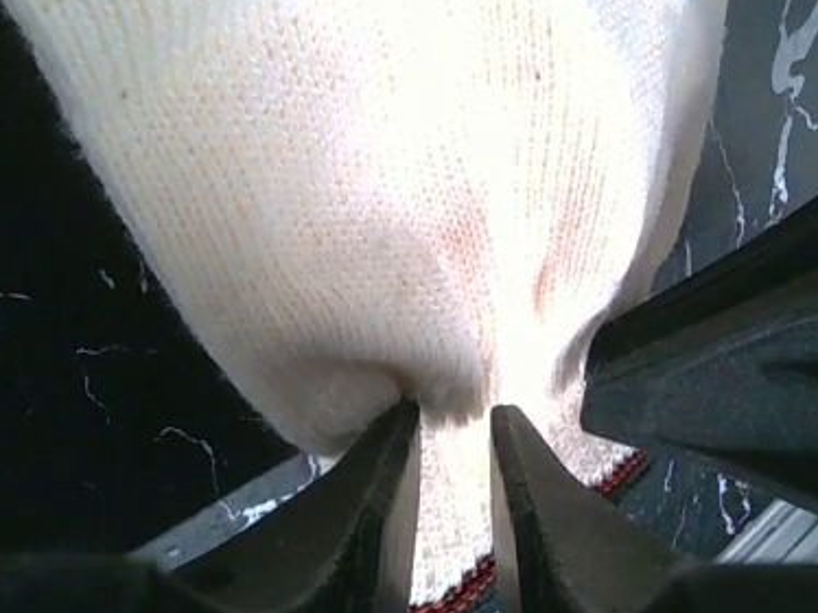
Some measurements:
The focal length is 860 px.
From the wrist camera view, how far is the fabric at 372,38 from the fingertips, in centimetres?
6.8
